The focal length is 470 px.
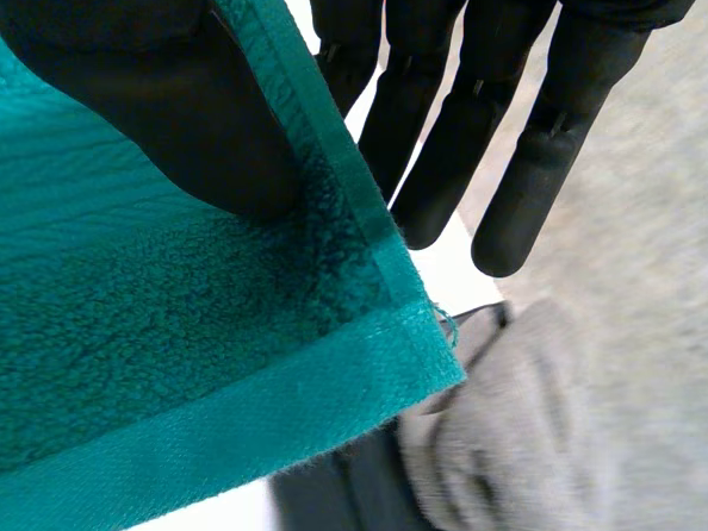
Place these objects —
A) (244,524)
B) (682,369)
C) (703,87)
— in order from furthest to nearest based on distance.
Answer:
(682,369) > (703,87) > (244,524)

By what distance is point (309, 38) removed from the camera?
23.75 inches

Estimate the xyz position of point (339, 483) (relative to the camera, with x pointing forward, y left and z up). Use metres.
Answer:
(0.311, 0.010, -0.145)

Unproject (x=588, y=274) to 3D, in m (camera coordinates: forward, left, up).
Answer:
(0.641, -0.321, -0.012)

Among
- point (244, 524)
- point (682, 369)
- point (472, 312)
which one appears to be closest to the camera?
point (244, 524)

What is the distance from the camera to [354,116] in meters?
0.61

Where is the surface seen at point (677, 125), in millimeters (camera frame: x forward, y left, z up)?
(538, -376, 163)

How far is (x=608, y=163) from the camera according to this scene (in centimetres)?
58.8

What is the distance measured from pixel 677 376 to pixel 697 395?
1.28 inches

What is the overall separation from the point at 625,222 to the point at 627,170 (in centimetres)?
6.5

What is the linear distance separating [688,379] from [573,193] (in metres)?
0.28

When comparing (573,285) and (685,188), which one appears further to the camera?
(573,285)

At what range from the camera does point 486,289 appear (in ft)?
2.31

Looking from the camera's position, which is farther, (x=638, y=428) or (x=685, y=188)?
(x=638, y=428)

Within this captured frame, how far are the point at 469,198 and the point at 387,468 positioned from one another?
0.49 meters

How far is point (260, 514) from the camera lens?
322 mm

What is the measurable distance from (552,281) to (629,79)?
277 mm

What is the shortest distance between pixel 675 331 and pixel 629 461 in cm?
21.8

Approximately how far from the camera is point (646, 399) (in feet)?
2.11

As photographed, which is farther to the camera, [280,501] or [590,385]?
[590,385]

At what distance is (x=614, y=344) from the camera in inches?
25.50

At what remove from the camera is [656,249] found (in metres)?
0.59

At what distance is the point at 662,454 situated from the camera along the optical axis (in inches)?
25.72
